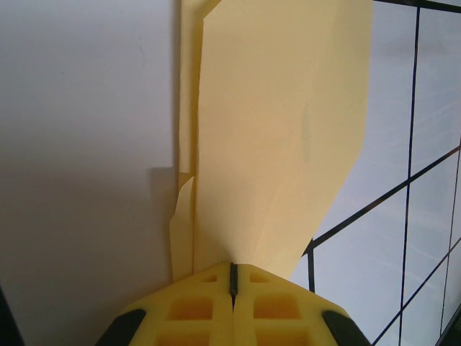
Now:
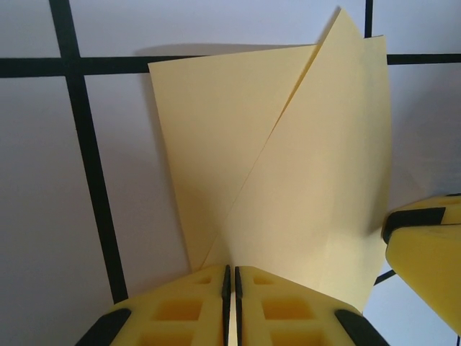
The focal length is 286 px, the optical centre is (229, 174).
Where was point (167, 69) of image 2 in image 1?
out of view
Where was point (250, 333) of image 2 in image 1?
on the gripper
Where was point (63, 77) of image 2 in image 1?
out of view
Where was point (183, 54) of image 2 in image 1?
out of view
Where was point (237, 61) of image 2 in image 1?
out of view
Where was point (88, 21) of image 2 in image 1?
out of view
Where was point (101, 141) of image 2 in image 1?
out of view
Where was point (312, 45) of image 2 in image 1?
out of view
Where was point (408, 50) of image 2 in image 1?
out of view
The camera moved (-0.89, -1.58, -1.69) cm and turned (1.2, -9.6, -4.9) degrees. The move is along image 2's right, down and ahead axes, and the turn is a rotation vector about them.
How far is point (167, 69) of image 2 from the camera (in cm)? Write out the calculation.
Match in image 1: out of view, so can't triangulate
Depth by eye ≈ 7.5 cm
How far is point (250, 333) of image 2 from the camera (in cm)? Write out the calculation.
Match in image 1: it moves with the camera, so can't triangulate
Depth by eye ≈ 5.7 cm
